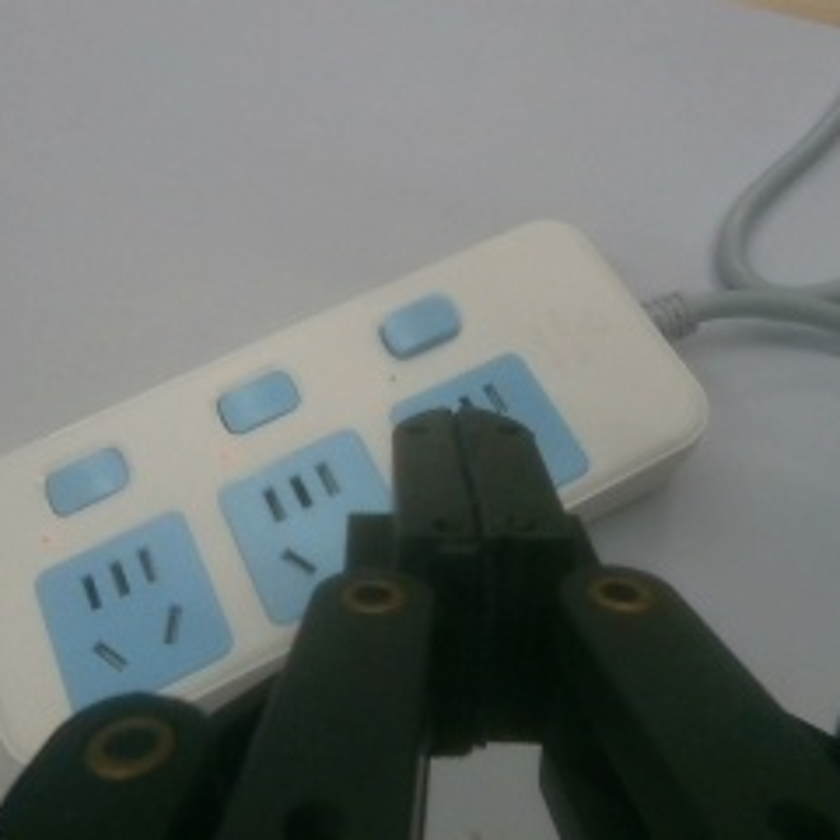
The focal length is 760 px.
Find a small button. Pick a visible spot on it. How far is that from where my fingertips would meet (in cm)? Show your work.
Where the fingertips would meet: pixel (447, 464), depth ≈ 11.2 cm
Small button: pixel (92, 481), depth ≈ 17.1 cm
Forward = object depth - fingertip depth = 17.1 - 11.2 = 5.9 cm
Right of the fingertips ≈ -7.5 cm
Down from the fingertips ≈ 0.7 cm
Straight-line distance = √(forward² + right² + down²) = √(5.9² + (-7.5)² + 0.7²) = 9.6 cm
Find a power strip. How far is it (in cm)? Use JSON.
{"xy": [148, 533], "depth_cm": 16.5}
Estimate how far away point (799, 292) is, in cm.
20.5
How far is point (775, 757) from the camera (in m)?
0.05
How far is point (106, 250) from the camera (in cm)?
23.5
